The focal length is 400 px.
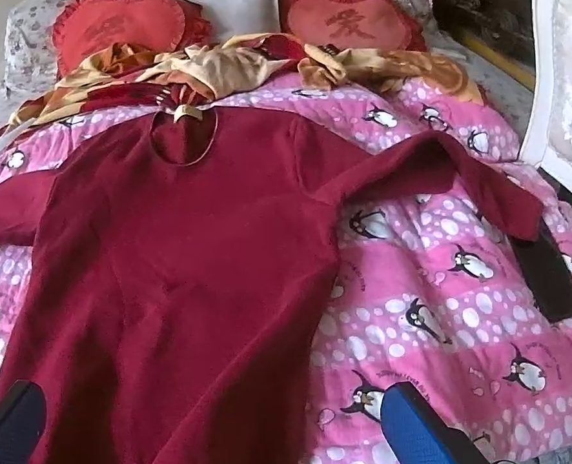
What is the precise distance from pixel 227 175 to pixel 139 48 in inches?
20.91

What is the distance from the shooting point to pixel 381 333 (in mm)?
359

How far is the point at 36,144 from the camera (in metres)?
0.519

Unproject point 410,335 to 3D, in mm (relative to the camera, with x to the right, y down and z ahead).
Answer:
(119, 92, 350)

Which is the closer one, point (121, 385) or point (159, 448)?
point (159, 448)

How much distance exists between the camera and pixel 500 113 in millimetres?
692

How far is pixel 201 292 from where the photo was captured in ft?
1.257

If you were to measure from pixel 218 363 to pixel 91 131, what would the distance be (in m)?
0.411

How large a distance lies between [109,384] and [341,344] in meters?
0.214

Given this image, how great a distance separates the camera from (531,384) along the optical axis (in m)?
0.329

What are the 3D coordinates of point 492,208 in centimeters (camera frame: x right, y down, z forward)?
(27.7, -3.6, 47.8)

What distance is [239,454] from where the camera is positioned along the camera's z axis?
0.249 meters

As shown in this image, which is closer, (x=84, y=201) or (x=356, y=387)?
(x=356, y=387)

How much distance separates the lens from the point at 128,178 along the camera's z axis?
0.464 metres

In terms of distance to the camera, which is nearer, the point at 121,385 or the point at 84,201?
the point at 121,385

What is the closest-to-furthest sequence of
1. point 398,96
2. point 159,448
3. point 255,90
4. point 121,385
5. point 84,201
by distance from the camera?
point 159,448, point 121,385, point 84,201, point 255,90, point 398,96

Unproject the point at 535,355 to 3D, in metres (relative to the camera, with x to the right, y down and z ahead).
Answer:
(0.272, 0.119, 0.348)

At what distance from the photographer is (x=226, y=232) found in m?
0.435

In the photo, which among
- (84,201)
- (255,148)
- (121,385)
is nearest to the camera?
(121,385)

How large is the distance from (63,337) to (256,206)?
0.256 metres

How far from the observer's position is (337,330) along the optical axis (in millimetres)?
362

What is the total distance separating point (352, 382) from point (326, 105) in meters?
0.410

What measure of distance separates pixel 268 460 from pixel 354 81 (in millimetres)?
654
